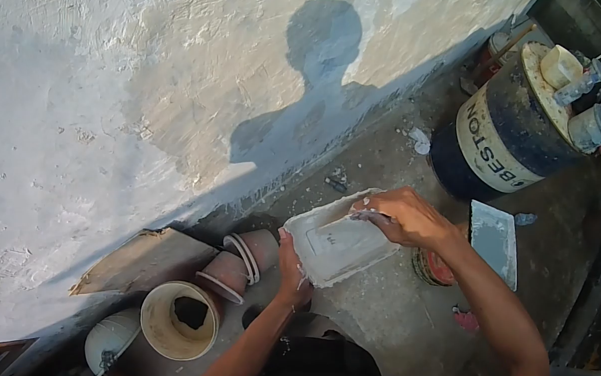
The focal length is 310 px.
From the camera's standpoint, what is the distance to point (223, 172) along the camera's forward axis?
2.890ft

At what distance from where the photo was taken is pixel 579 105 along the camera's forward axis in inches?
37.09

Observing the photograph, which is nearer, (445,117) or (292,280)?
(292,280)

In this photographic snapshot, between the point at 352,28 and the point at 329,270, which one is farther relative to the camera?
the point at 352,28

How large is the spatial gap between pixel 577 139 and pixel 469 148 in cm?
60.4

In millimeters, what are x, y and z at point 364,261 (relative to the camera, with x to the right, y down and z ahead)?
(104, 119, 483)

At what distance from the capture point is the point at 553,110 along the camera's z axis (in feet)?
2.881

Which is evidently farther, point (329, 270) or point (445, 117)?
point (445, 117)

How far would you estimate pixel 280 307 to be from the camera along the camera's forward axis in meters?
0.435

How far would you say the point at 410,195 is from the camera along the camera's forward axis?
37.8 cm

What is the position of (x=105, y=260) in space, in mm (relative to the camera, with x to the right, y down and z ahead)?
(-570, 205, 748)

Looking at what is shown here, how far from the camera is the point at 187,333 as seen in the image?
4.278 feet

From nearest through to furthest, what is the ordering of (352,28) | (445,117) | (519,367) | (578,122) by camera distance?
1. (519,367)
2. (352,28)
3. (578,122)
4. (445,117)

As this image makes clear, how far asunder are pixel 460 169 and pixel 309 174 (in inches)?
32.10

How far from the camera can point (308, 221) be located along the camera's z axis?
0.493 m

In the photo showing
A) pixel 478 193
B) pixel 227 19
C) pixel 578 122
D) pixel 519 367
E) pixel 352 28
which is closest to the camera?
pixel 519 367

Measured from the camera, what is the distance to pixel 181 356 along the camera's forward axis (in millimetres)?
980

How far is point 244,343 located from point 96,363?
3.296 ft

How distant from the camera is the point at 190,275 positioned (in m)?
1.263

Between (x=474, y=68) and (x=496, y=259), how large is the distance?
1677 mm

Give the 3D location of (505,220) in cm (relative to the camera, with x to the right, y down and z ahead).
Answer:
(94.9, 13.8, 118.4)

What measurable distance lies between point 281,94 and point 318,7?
0.850 feet

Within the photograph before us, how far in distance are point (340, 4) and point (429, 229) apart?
1.581ft
